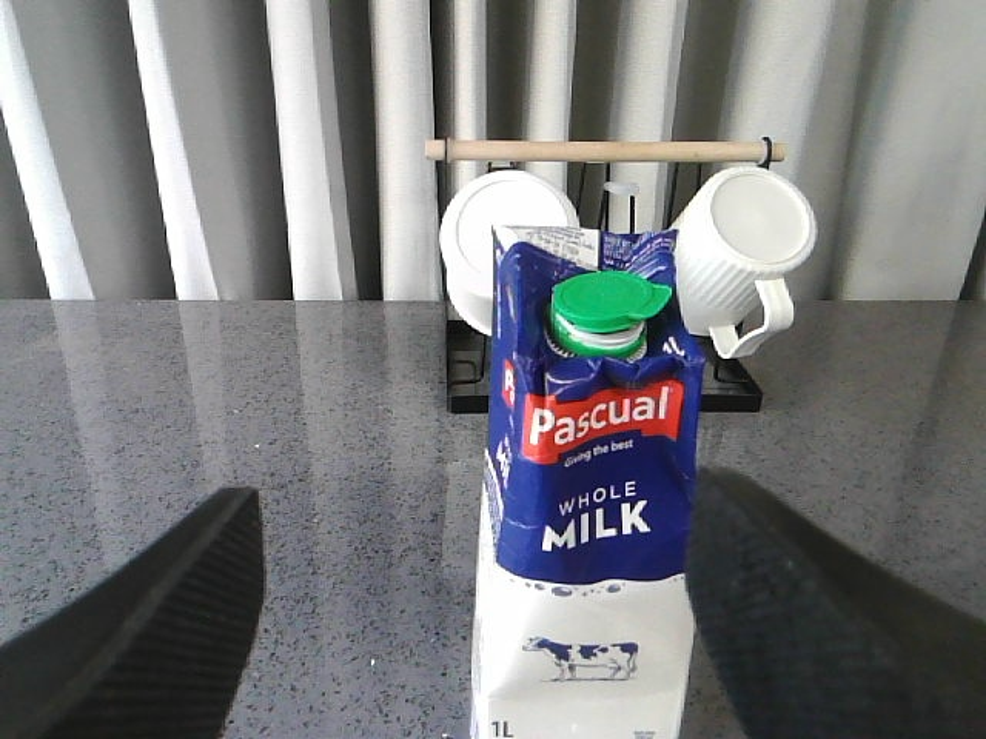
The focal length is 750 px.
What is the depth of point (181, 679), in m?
0.081
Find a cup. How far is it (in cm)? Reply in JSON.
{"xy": [744, 227], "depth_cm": 45.8}
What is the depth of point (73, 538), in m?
0.410
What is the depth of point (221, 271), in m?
0.685
